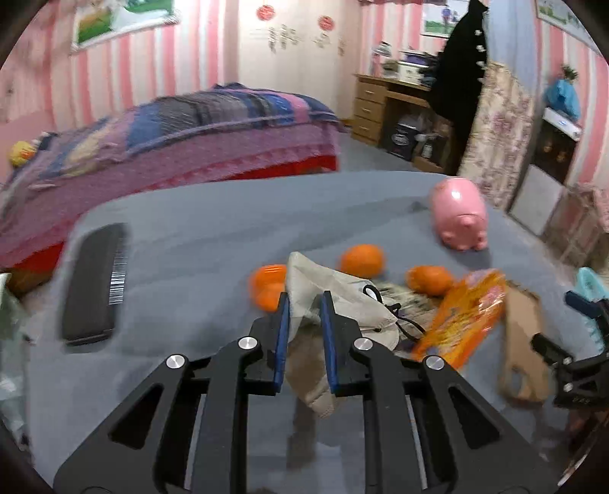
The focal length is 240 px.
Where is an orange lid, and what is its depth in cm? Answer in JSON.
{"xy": [267, 279], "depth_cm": 19.5}
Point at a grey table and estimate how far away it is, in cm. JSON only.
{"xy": [183, 247], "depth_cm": 22.5}
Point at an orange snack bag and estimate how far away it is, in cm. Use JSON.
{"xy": [463, 319], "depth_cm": 15.6}
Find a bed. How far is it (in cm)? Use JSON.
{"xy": [152, 133], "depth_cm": 73.0}
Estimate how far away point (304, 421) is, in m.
0.12
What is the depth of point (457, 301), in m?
0.16
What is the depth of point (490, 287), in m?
0.17
